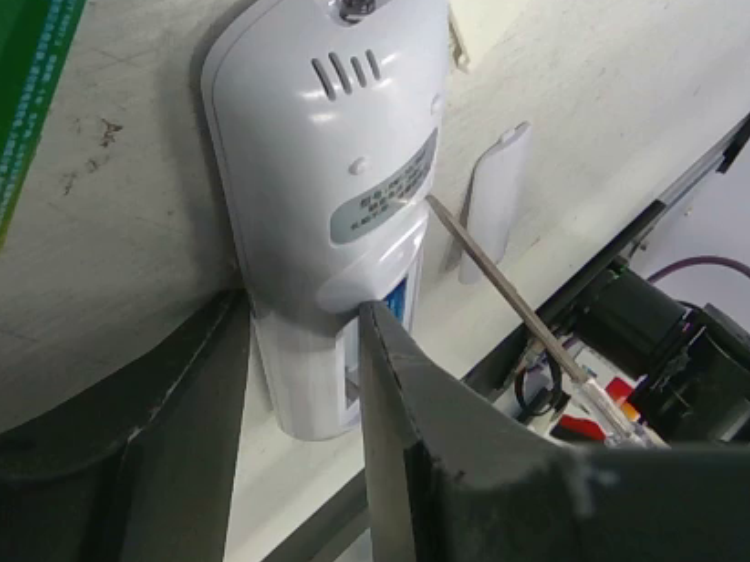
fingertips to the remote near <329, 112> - 2.2 inches
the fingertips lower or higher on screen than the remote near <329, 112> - lower
